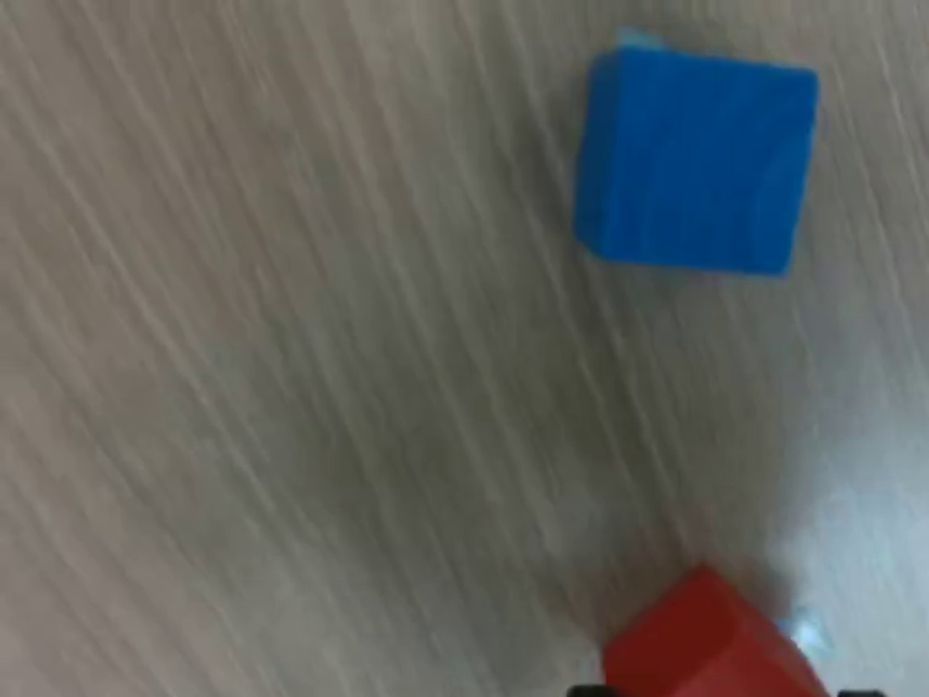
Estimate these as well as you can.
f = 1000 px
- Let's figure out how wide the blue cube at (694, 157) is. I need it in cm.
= 3.1
